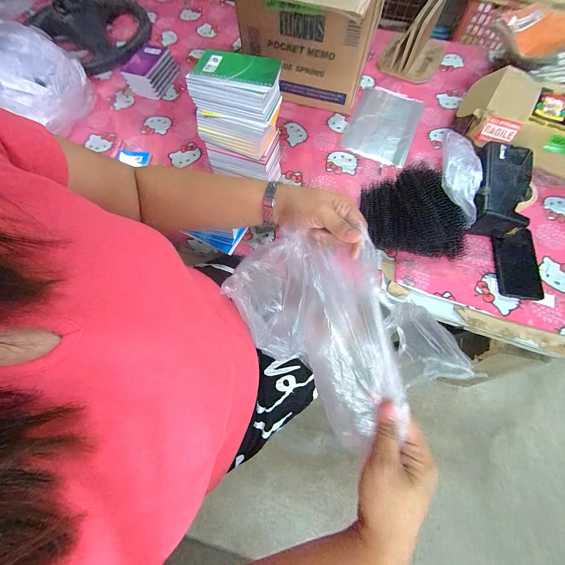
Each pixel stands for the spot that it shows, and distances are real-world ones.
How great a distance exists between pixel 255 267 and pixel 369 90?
723 mm

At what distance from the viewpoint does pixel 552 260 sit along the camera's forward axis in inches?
19.72

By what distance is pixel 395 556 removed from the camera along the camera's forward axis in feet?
0.647

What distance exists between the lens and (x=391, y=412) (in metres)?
0.240

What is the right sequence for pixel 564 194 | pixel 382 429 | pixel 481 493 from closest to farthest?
pixel 382 429
pixel 564 194
pixel 481 493

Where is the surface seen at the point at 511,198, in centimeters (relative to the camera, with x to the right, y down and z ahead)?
(45.6, -16.8, 47.7)

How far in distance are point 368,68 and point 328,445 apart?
4.473 feet

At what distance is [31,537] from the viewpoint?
0.103 metres

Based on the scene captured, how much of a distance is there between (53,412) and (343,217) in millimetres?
288

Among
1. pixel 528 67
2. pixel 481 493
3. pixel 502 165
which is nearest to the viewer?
pixel 502 165

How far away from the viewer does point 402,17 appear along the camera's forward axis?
55.09 inches

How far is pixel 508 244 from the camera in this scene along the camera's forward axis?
1.674ft

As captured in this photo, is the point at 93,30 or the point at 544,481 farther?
the point at 544,481

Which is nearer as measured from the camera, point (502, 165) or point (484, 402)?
point (502, 165)

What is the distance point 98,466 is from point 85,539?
28 mm

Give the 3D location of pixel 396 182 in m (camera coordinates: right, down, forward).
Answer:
(0.244, -0.212, 0.510)

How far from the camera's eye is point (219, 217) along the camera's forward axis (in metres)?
0.331

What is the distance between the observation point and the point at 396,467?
21.7 centimetres

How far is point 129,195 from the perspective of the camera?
0.310m

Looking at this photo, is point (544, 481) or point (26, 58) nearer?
point (26, 58)

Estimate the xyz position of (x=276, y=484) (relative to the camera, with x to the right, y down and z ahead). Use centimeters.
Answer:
(-2.6, 81.6, 96.7)

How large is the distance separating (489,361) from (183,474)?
77.3cm

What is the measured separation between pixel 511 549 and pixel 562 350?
37.79 inches
